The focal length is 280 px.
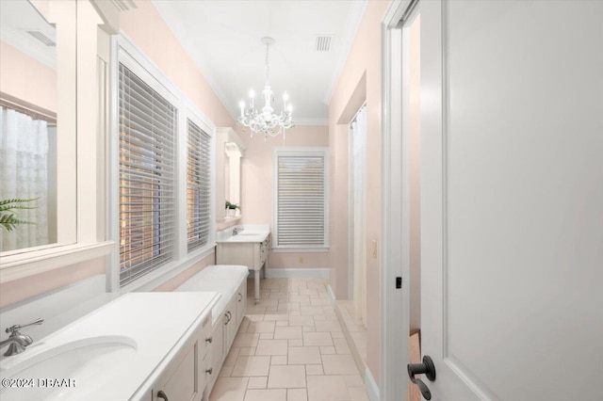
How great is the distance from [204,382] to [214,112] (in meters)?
3.12

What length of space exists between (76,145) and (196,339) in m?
1.10

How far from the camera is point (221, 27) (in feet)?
8.17

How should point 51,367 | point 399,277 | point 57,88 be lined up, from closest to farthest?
point 51,367 → point 57,88 → point 399,277

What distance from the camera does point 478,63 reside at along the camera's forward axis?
0.65m

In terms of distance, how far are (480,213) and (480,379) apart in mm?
384

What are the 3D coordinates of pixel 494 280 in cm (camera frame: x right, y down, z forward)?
(42, 17, 61)

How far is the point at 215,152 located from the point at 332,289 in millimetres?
2465

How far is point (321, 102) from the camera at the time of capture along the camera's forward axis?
4.33 metres

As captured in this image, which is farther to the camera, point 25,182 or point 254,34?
point 254,34

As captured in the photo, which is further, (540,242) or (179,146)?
(179,146)

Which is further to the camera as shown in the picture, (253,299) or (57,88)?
(253,299)

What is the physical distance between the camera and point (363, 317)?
9.61 ft

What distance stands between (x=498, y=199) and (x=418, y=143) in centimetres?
142

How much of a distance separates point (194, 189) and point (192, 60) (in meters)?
1.34

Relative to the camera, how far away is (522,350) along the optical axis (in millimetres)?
532

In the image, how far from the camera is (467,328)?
692mm

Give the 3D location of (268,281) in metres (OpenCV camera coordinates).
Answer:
(-0.57, 1.42, 4.89)

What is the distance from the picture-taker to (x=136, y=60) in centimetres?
184

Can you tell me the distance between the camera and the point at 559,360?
46 centimetres

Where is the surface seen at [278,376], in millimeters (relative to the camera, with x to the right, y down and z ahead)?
(-184, 1404, 2242)

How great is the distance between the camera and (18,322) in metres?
1.05

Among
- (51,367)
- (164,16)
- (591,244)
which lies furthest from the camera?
(164,16)
